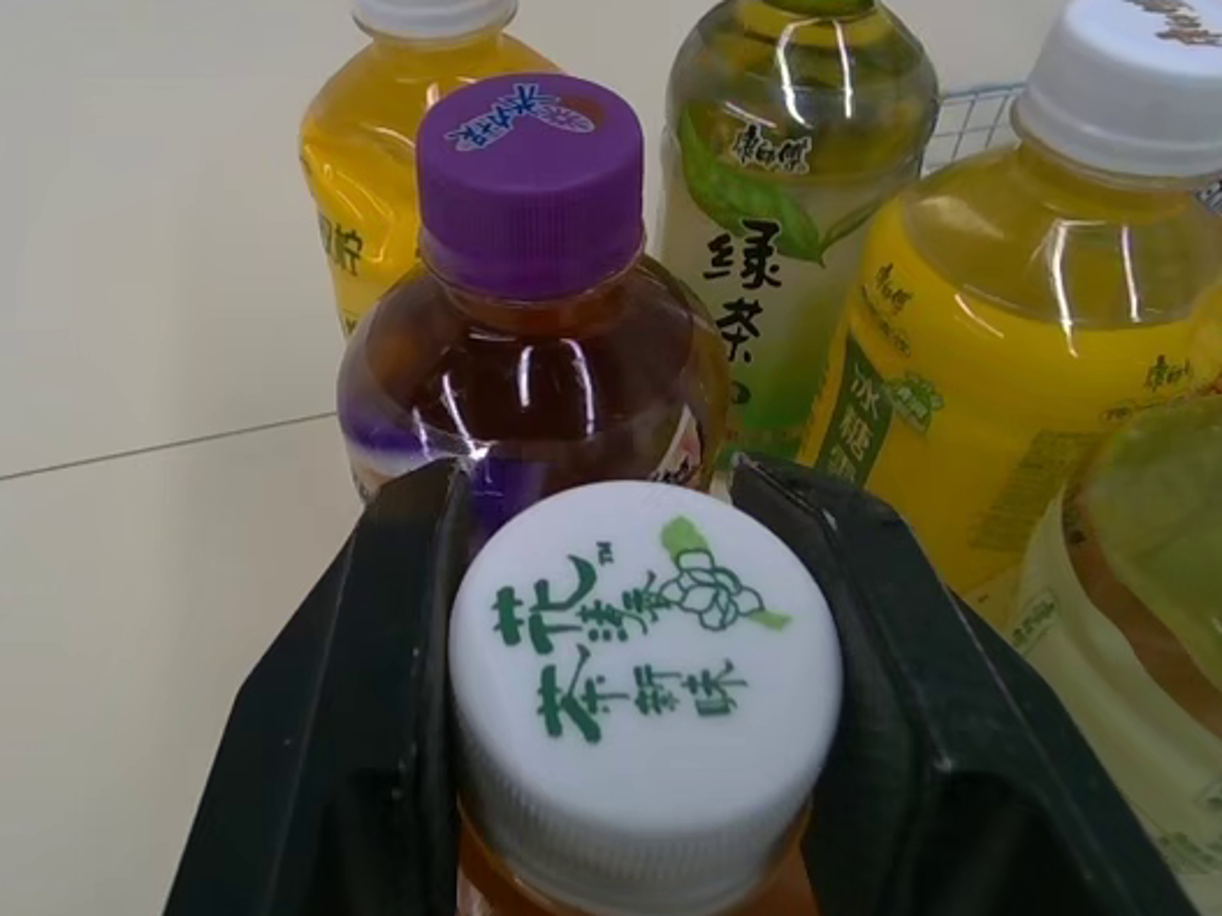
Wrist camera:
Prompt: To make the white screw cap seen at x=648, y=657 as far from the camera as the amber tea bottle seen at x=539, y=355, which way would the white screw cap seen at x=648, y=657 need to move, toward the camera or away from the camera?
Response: Away from the camera.

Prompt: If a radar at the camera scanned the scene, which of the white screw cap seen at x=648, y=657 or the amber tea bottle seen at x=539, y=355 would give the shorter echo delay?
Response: The white screw cap.

